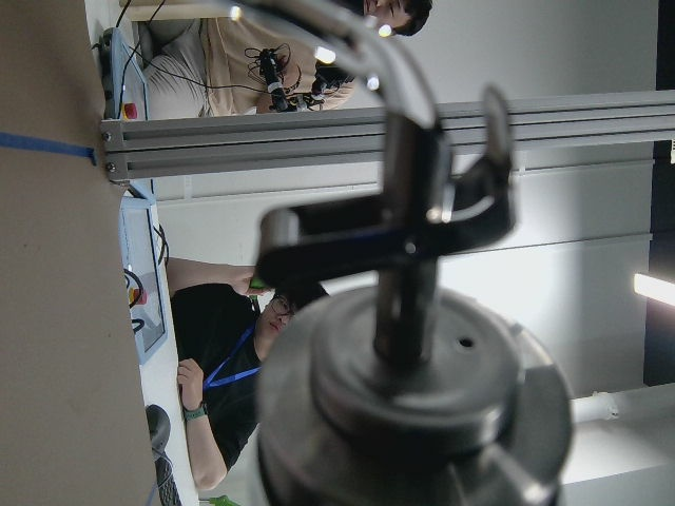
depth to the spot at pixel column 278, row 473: 6.6 inches
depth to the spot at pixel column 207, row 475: 52.3 inches
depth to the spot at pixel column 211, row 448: 52.2 inches
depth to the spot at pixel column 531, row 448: 6.6 inches
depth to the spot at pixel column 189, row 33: 58.7 inches
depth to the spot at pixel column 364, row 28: 7.2 inches
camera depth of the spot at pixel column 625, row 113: 23.8 inches
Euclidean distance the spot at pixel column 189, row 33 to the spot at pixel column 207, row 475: 51.0 inches
